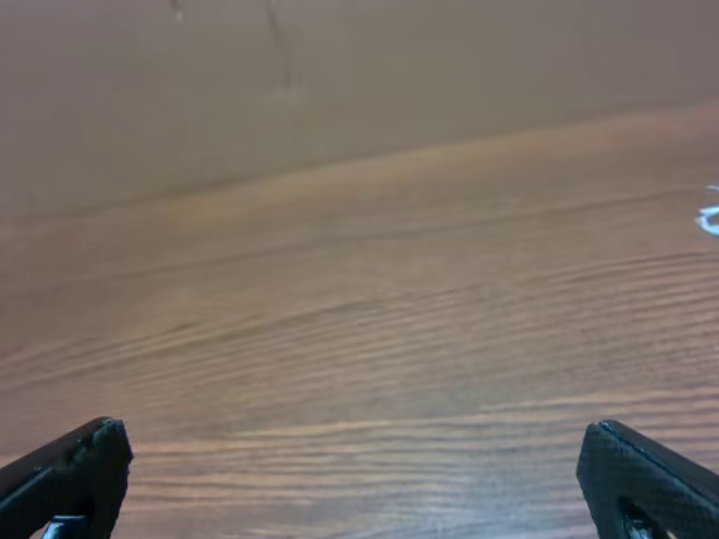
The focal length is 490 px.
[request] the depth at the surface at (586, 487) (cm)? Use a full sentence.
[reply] From the lens, the surface at (586, 487) is about 9.5 centimeters away.
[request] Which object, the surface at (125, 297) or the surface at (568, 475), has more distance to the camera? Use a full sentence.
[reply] Of the pair the surface at (125, 297) and the surface at (568, 475), the one farther out is the surface at (125, 297).
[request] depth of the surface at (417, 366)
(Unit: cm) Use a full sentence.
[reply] From where the picture was taken, the surface at (417, 366) is about 36.4 centimeters away.
